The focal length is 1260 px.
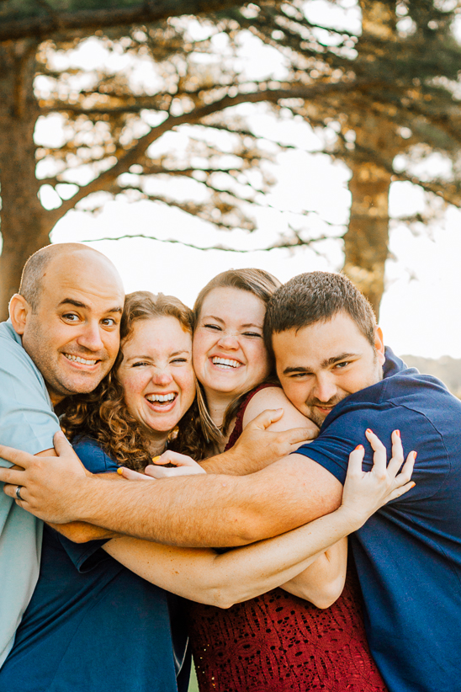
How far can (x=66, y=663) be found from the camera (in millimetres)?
2488

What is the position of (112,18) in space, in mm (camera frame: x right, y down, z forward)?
(-762, -2092, 8277)

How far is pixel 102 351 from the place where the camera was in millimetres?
2675

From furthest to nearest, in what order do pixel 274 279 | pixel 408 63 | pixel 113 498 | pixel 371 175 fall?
pixel 371 175 > pixel 408 63 > pixel 274 279 > pixel 113 498

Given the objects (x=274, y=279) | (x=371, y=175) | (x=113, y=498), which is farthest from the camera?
(x=371, y=175)

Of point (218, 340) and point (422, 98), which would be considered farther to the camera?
point (422, 98)

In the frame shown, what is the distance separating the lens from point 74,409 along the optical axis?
277cm

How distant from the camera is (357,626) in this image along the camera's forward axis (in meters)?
2.57

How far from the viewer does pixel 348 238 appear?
1151 centimetres

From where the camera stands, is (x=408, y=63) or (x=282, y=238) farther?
(x=282, y=238)

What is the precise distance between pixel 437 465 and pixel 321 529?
302 mm

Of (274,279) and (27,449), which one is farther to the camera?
(274,279)

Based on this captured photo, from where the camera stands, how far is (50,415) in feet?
8.22

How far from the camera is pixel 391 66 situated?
28.7 feet

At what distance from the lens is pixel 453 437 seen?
2567 mm

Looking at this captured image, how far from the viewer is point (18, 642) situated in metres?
2.55

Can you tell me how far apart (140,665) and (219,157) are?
11053mm

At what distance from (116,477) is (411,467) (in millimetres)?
589

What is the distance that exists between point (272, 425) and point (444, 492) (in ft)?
1.26

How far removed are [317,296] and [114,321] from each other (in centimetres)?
44

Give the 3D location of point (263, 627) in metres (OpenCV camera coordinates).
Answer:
(0.07, 0.57, 2.51)

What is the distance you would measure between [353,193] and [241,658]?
8.95 meters

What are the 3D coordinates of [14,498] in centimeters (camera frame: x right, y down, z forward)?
(-43, 30, 245)
